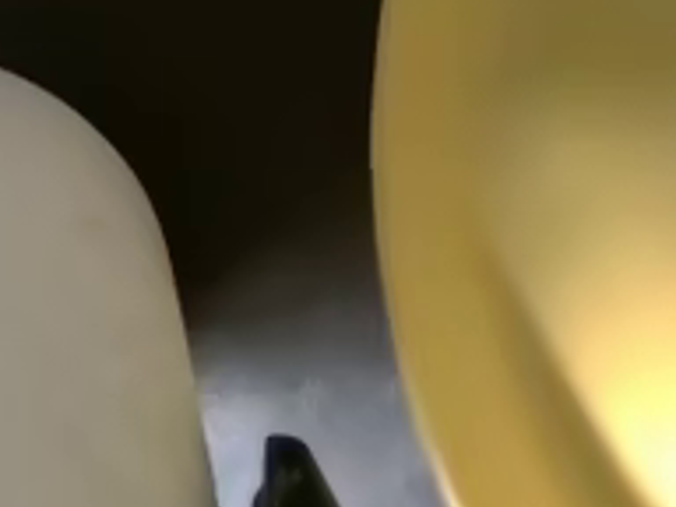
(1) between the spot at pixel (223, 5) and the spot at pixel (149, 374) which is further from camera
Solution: the spot at pixel (223, 5)
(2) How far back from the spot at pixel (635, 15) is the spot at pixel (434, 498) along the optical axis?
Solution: 2.1 centimeters
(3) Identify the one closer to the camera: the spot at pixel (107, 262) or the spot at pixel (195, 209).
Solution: the spot at pixel (107, 262)
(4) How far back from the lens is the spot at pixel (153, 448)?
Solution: 8.1 centimeters
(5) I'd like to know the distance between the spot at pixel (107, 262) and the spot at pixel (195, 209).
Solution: 4.0 centimeters
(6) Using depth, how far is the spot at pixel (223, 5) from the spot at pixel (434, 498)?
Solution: 6.4 centimeters
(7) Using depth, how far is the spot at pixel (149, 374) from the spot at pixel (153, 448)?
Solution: 1.1 centimeters
